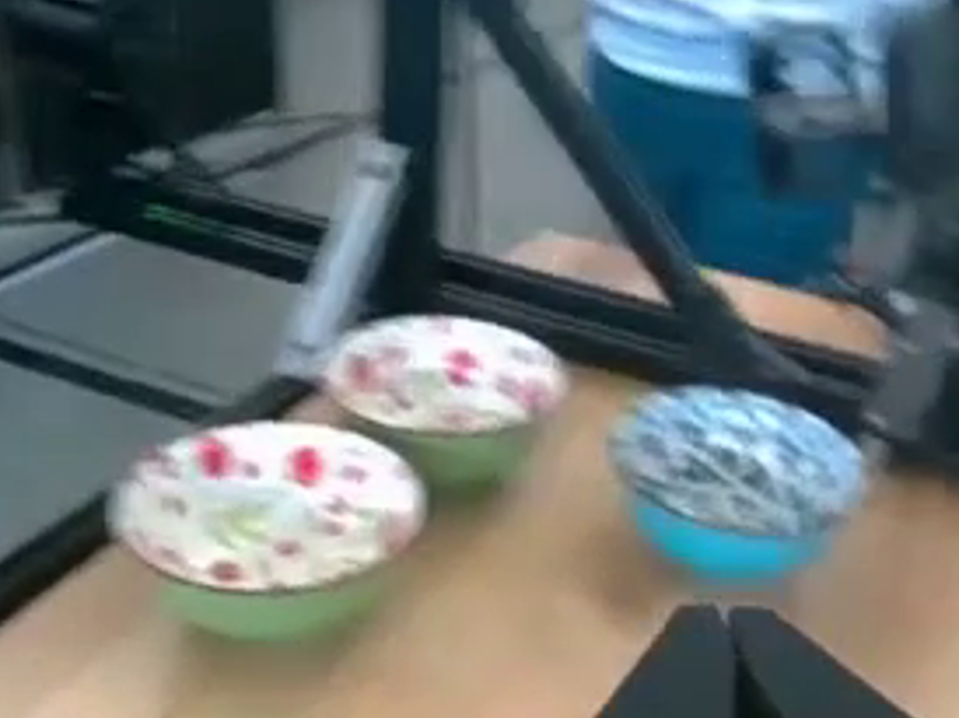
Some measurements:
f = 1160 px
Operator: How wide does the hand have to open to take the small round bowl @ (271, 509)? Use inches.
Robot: Around 4.6 inches across.
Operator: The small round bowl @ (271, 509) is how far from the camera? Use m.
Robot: It's 0.513 metres away.
